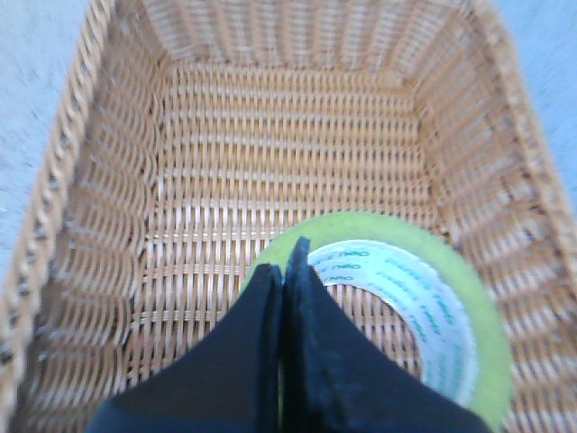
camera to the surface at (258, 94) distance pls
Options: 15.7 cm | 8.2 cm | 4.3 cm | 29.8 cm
29.8 cm

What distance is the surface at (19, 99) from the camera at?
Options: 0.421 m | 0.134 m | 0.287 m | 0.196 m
0.287 m

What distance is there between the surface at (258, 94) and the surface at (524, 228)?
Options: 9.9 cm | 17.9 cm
17.9 cm

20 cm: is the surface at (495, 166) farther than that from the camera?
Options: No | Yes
Yes

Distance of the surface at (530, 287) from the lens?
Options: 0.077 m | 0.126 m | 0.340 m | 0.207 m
0.207 m

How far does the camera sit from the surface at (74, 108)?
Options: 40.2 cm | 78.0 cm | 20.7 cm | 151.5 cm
20.7 cm

